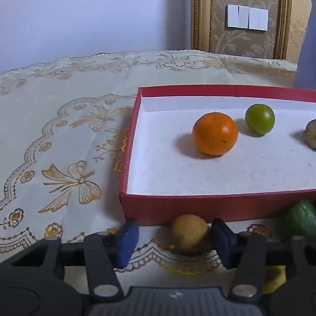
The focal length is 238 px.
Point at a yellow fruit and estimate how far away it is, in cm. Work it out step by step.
Location: (190, 233)
Edges: (176, 249), (197, 215)
Size in the image = √((197 - 176)² + (249 - 215)²) = 40 px
True size ≈ 2.5 cm
Distance from the camera = focal length × true size / size in the image = 238 × 2.5 / 40 = 14.9 cm
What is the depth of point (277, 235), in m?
0.160
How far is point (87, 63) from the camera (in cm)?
51.4
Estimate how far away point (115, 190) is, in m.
0.197
